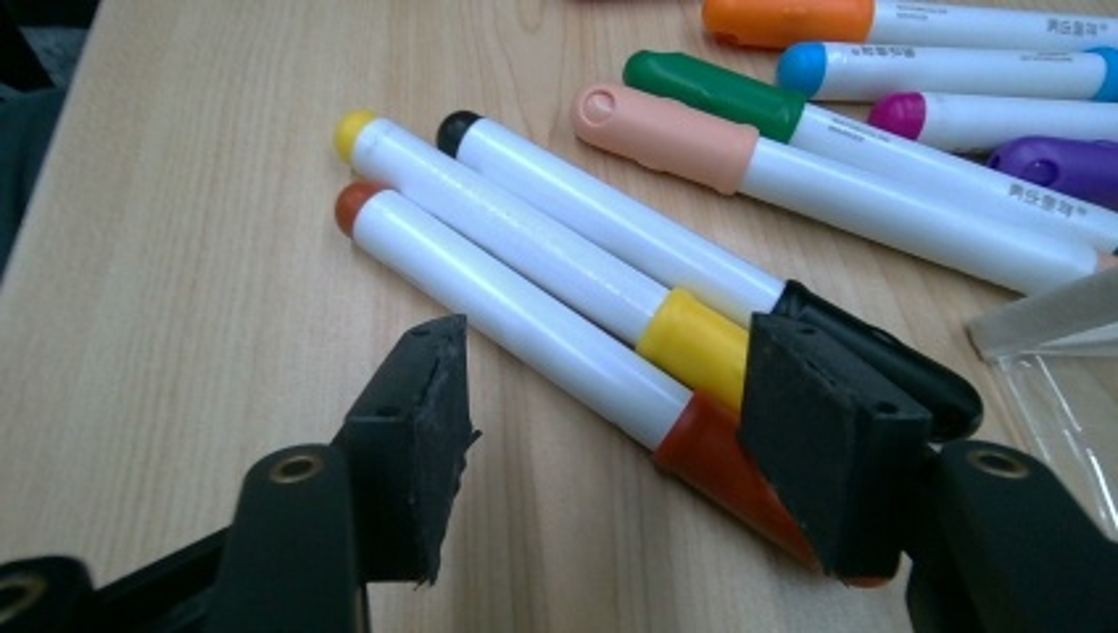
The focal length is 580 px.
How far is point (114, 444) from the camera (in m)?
0.115
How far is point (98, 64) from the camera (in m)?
0.158
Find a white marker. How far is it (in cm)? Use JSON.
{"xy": [963, 125], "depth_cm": 15.0}
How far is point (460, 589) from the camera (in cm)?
10.8
